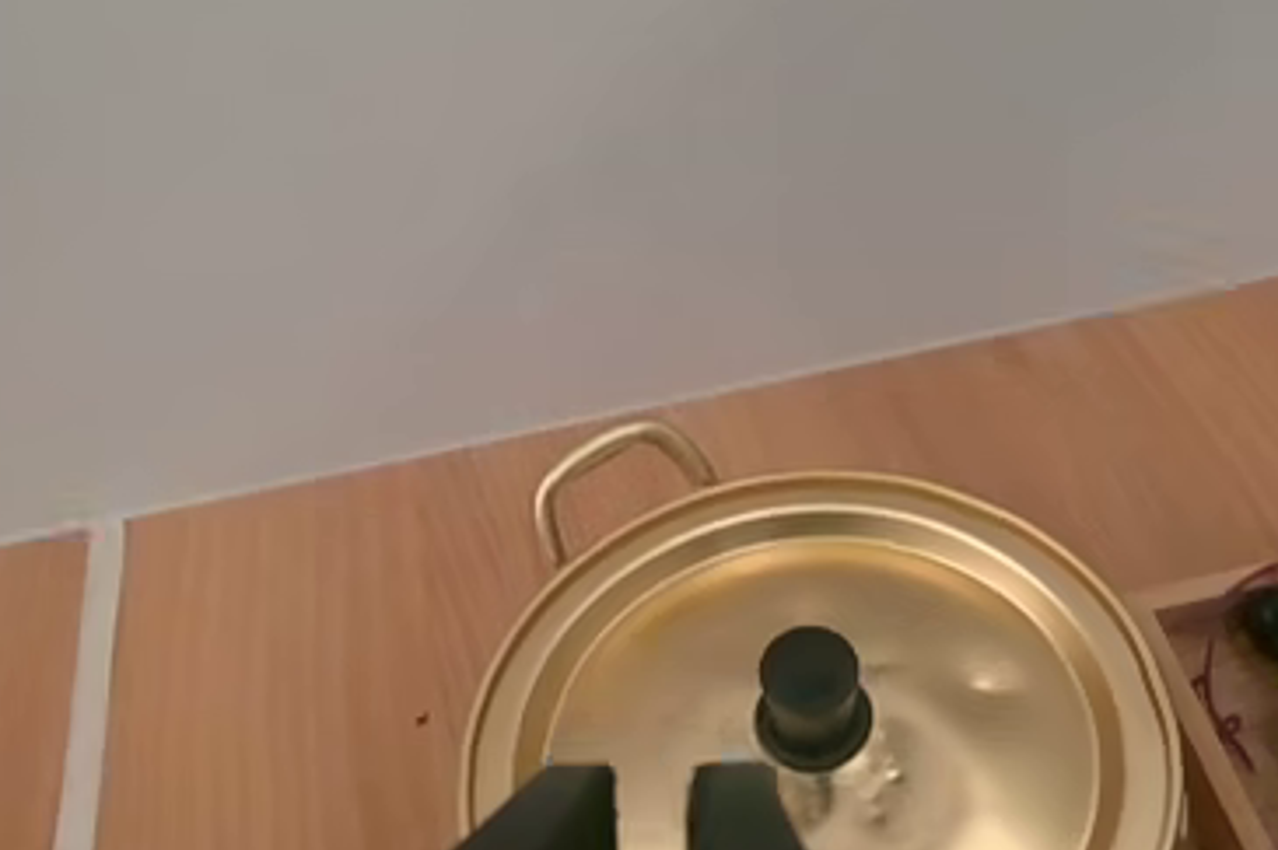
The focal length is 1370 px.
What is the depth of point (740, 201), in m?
0.457
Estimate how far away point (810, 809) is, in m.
0.310
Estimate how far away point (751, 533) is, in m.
0.375
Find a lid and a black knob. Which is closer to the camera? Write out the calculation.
Lid: at (954, 617), depth: about 35.2 cm
Black knob: at (814, 715), depth: about 30.3 cm
Depths: 30.3 < 35.2
Closer: black knob
